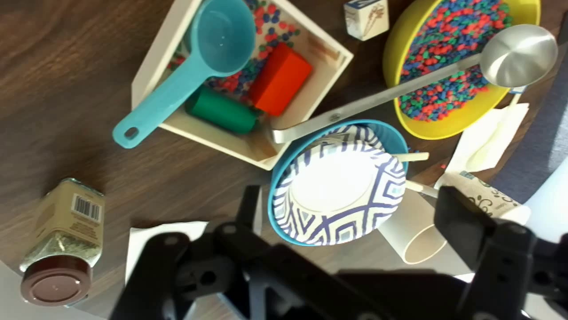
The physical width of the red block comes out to 4 centimetres.
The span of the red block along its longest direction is 6 centimetres.
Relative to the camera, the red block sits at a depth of 30 centimetres.
